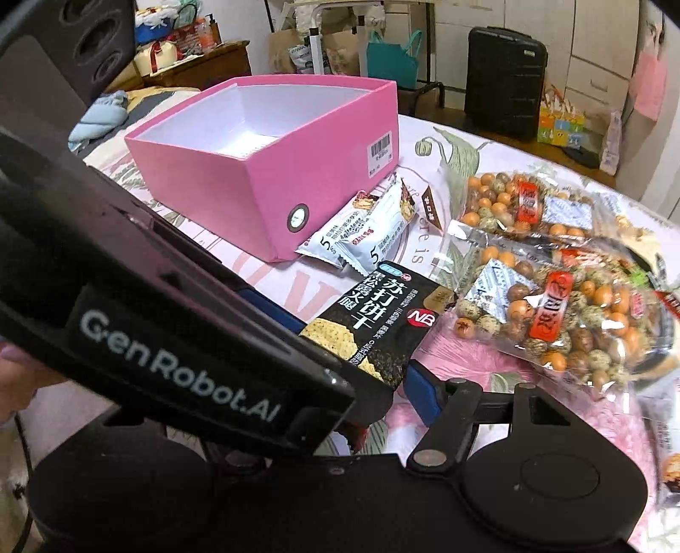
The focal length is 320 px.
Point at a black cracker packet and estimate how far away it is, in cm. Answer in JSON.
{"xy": [378, 323], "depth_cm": 15.4}
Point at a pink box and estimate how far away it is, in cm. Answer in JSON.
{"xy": [260, 158], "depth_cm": 19.9}
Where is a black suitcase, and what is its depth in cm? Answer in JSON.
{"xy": [506, 62], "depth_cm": 94.7}
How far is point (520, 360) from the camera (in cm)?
19.1
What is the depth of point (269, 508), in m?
0.044
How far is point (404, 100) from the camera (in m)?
1.315
